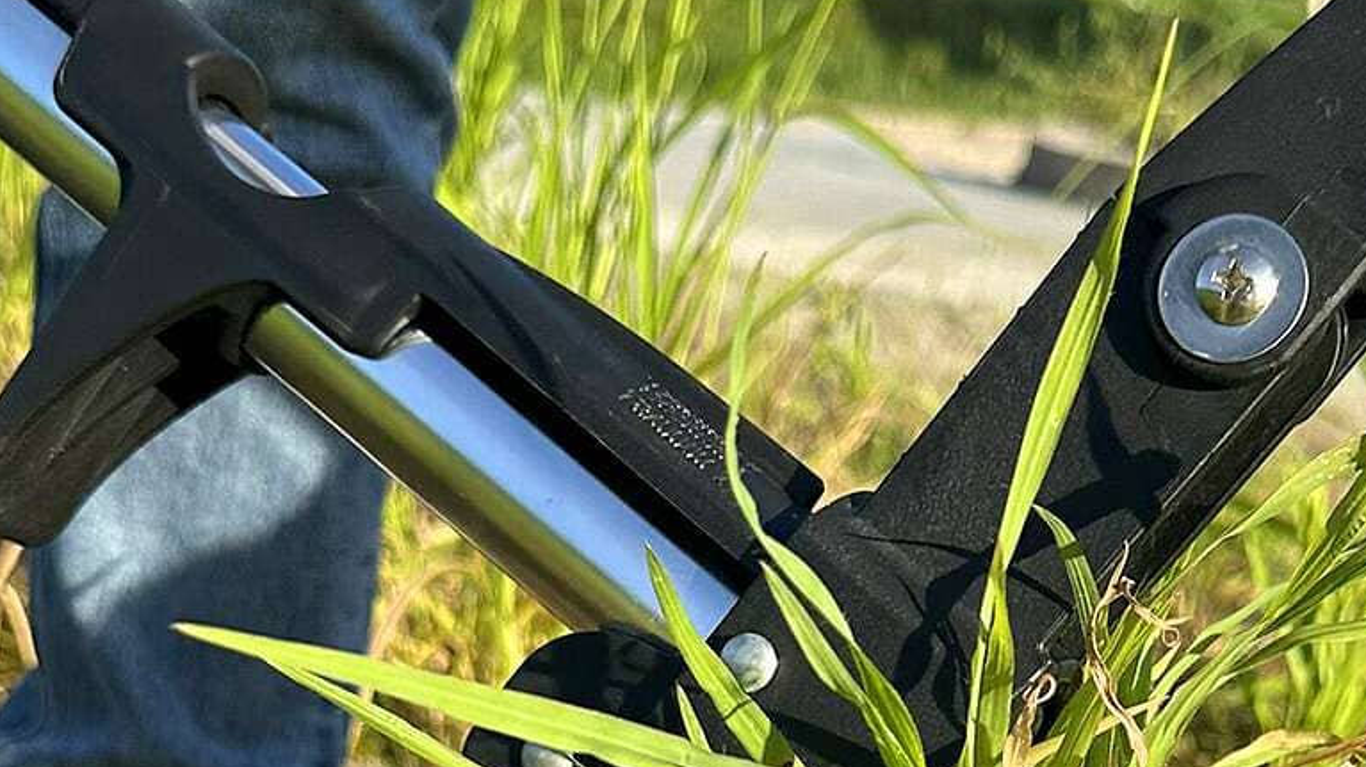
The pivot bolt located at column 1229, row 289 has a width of 3 cm.
